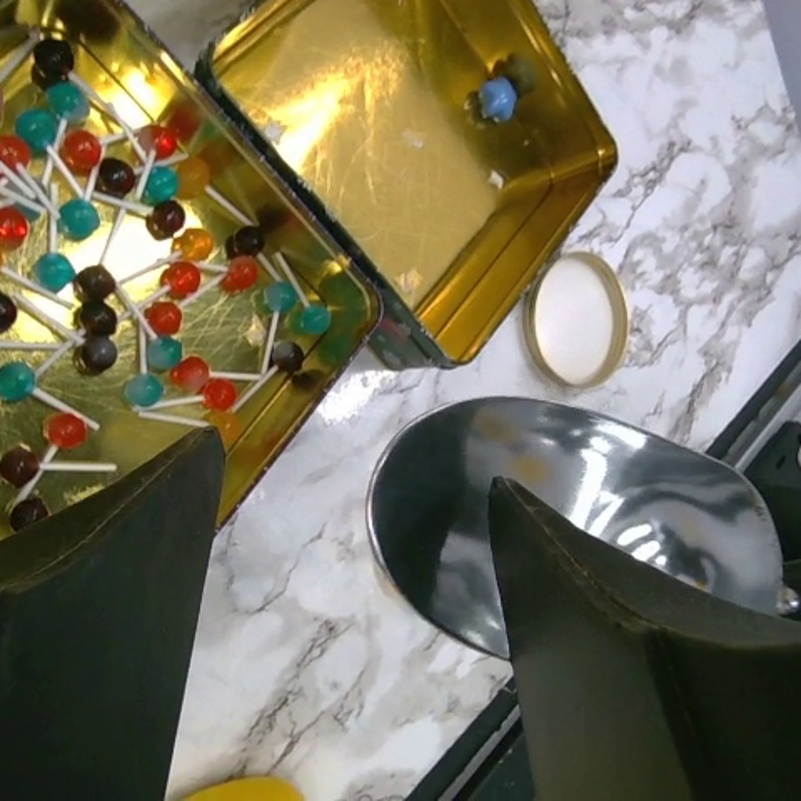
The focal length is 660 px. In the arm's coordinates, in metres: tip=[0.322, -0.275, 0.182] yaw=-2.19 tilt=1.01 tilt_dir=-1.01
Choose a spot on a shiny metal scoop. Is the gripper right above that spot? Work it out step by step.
Shiny metal scoop: pixel (631, 488)
Going straight down, the gripper lands at: (172, 460)
Offset right in the image ≈ 0.062 m
Offset up in the image ≈ -0.001 m
Image right, in the arm's axes = (cos(yaw), sin(yaw)) = (cos(-2.19), sin(-2.19)) = (-0.580, -0.814)
Image up, in the arm's axes = (-sin(yaw), cos(yaw)) = (0.814, -0.580)
Move = offset right × image right + offset up × image up = 0.062 × (-0.580, -0.814) + (-0.001) × (0.814, -0.580) = (-0.037, -0.050) m
Target = tip + move = (0.322, -0.275) + (-0.037, -0.050) = (0.285, -0.325) m
Length of the move = √((-0.037)² + (-0.050)²) = 0.062 m
Lined up (within 0.02 m)? 0.062 ≥ 0.02, so no
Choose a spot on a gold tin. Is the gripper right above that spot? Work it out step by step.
Gold tin: pixel (453, 204)
Going straight down, the gripper lands at: (172, 460)
Offset right in the image ≈ 0.151 m
Offset up in the image ≈ 0.138 m
Image right, in the arm's axes = (cos(yaw), sin(yaw)) = (cos(-2.19), sin(-2.19)) = (-0.580, -0.814)
Image up, in the arm's axes = (-sin(yaw), cos(yaw)) = (0.814, -0.580)
Move = offset right × image right + offset up × image up = 0.151 × (-0.580, -0.814) + 0.138 × (0.814, -0.580) = (0.025, -0.203) m
Target = tip + move = (0.322, -0.275) + (0.025, -0.203) = (0.347, -0.478) m
Length of the move = √(0.025² + (-0.203)²) = 0.205 m
Lined up (within 0.02 m)? 0.205 ≥ 0.02, so no
